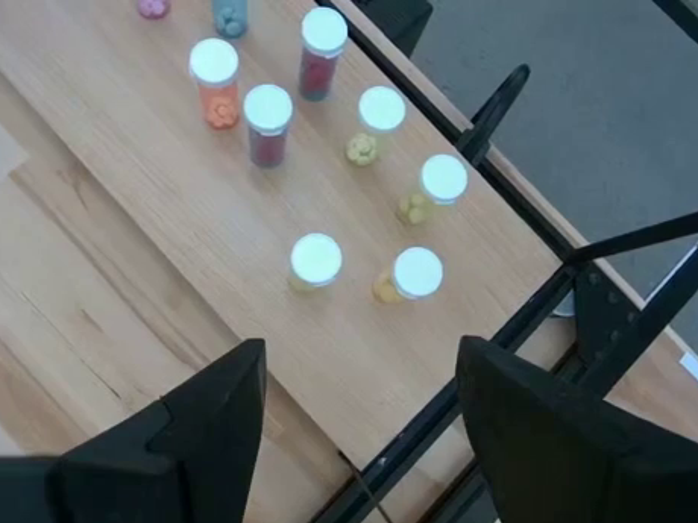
In the robot's view, is the white cap at (418, 270) wider than 6.1 cm? -> No.
Considering only the image's vertical axis, to reach the pink medicine bottle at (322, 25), which way does the white cap at (418, 270) need to move? -> up
